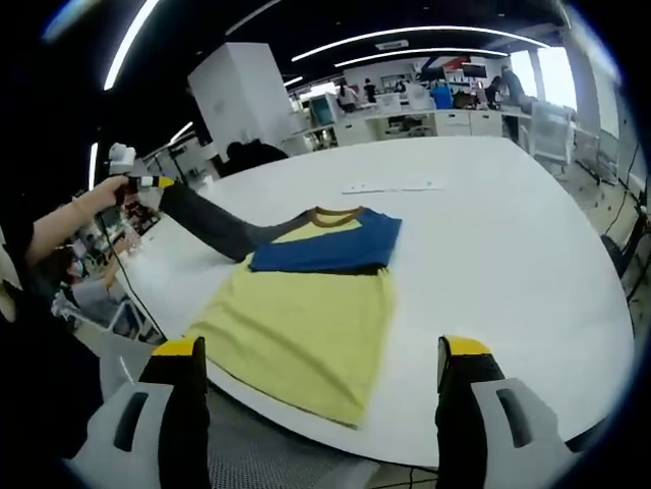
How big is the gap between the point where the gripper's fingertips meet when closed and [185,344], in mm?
91

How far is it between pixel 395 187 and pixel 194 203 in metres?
0.530

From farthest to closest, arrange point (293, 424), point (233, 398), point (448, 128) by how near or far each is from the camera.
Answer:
point (448, 128)
point (233, 398)
point (293, 424)

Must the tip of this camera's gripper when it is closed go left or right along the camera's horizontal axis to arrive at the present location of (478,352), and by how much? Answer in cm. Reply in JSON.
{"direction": "right", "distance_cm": 6.4}

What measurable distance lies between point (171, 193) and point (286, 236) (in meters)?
0.319

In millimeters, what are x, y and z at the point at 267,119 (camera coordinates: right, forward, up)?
(-768, 2613, 1779)

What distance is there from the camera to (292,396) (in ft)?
0.720

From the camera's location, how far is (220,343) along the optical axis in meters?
0.317

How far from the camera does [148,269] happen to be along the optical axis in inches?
27.92

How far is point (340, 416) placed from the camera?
0.185m

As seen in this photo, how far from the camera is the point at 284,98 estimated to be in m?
2.863

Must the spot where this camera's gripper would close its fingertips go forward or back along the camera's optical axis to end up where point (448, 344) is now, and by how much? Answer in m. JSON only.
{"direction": "back", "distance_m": 0.040}

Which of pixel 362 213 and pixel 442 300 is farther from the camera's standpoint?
pixel 362 213

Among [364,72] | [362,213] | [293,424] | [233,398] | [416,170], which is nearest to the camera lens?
[293,424]

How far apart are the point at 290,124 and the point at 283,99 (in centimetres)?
91.8

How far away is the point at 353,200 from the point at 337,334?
0.392 metres

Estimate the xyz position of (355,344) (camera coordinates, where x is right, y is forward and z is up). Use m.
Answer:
(0.044, 0.255, -0.128)

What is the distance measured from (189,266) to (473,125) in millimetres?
2544

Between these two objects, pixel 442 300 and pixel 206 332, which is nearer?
pixel 442 300

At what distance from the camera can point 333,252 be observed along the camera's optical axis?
420mm

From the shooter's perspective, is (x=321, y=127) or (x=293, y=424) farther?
(x=321, y=127)

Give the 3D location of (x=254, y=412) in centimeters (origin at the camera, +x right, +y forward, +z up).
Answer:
(-8.9, 21.5, -22.3)

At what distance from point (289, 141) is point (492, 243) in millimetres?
3241

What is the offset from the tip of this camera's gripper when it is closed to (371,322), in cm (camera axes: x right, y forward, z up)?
(5.7, 14.7, -4.9)

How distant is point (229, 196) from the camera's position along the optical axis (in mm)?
1054

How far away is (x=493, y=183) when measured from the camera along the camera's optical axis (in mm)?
430

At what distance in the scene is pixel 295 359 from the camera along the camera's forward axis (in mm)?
264
